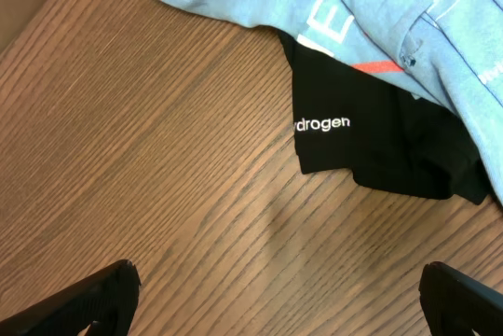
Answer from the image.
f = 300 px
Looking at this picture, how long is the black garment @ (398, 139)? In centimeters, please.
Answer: 14.7
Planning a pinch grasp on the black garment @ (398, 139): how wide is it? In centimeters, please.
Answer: 7.1
